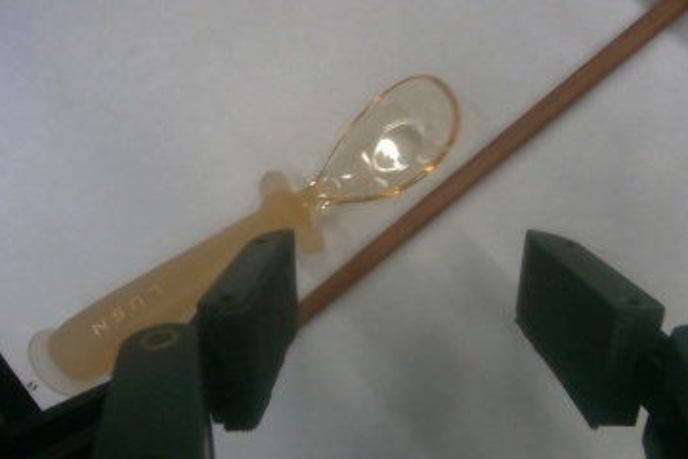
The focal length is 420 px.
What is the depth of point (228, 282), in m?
0.07
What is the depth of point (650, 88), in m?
0.13
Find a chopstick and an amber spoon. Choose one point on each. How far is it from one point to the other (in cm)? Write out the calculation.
Chopstick: at (501, 144), depth ≈ 12.6 cm
Amber spoon: at (387, 155), depth ≈ 12.7 cm
Difference in the image plane ≈ 3.5 cm
Depth difference = 12.7 - 12.6 = 0.1 cm
Total distance = √(difference in the image plane² + depth difference²) = √(3.5² + 0.1²) = 3.5 cm
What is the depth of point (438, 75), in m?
0.13
